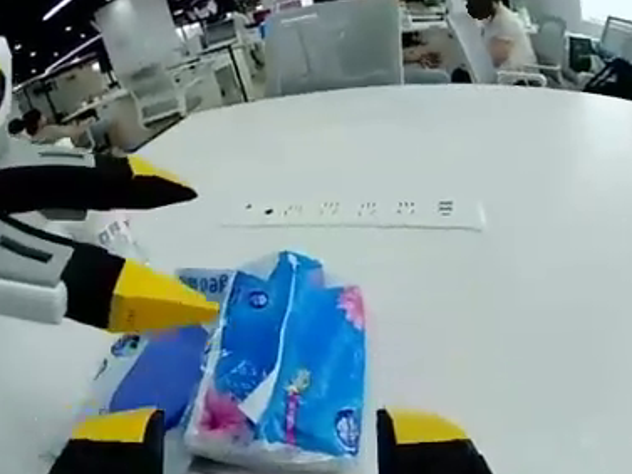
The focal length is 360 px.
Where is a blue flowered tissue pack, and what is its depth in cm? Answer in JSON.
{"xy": [279, 397], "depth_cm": 17.7}
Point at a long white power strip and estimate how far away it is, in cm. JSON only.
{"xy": [409, 213], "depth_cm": 35.3}
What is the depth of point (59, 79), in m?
4.67
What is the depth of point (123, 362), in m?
0.28
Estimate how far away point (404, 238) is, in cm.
32.5
